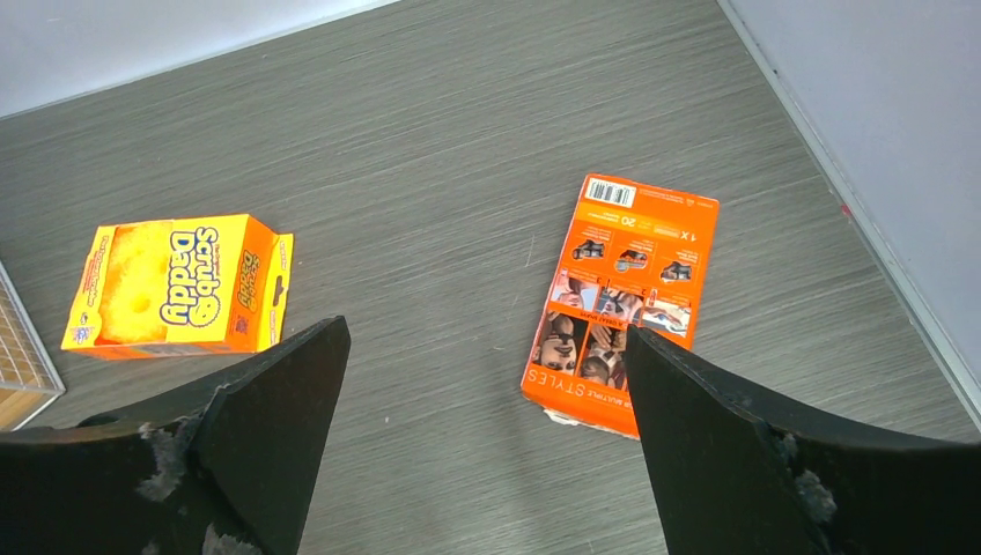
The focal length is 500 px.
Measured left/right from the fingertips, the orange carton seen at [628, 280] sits 9.8 cm right.
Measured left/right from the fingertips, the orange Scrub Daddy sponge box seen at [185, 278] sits 23.1 cm left.
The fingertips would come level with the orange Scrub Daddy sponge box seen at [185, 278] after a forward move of 15.8 cm.
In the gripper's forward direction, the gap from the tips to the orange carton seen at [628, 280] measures 14.2 cm.
